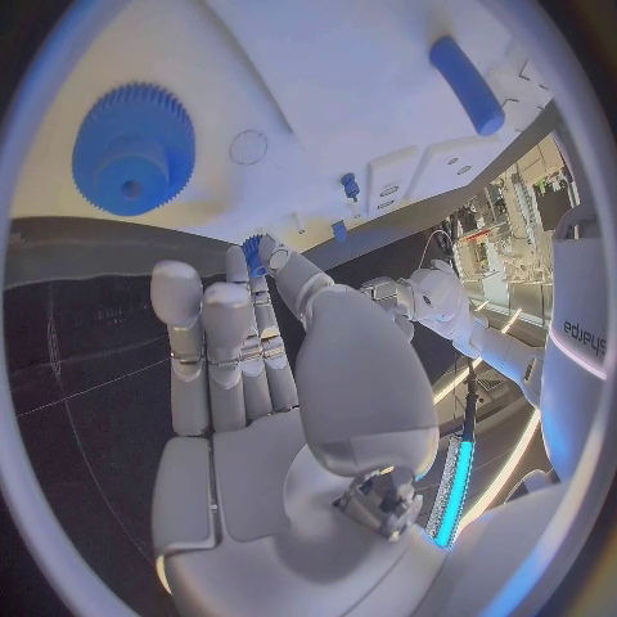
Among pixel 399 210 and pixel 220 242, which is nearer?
pixel 220 242

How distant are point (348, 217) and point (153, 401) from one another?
0.780 meters

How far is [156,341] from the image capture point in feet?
1.760

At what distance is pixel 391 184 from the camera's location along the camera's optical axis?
163mm

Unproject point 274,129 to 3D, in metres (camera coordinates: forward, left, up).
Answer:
(0.080, 0.016, 0.083)

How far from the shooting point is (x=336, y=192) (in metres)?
0.171

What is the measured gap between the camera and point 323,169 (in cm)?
12.9

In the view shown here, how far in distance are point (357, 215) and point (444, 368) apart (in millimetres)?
1606

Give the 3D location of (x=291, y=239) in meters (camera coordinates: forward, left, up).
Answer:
(0.267, 0.018, 0.087)

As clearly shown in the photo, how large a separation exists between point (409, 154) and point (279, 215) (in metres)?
0.144

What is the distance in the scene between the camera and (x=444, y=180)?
17.2cm

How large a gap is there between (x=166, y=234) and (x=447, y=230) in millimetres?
893

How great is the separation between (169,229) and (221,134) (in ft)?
0.316

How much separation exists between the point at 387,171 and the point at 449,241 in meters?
0.706

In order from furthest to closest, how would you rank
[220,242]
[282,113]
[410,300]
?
1. [410,300]
2. [220,242]
3. [282,113]

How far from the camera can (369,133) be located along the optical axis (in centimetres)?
9.8

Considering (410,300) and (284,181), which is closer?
(284,181)

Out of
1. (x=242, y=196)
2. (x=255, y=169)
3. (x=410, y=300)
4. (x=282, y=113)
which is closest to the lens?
(x=282, y=113)

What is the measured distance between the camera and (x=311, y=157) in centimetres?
11.2

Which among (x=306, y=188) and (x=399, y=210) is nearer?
(x=306, y=188)

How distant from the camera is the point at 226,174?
3.85 inches

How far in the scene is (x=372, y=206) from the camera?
0.692 ft

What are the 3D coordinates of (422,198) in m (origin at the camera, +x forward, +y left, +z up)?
(0.240, -0.212, 0.155)
